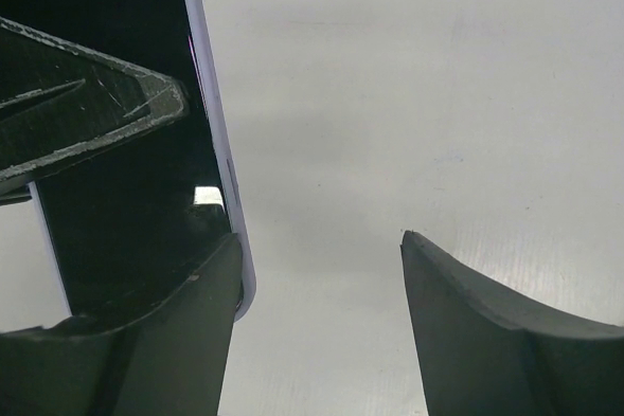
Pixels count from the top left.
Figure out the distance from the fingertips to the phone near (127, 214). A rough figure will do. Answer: 7 cm
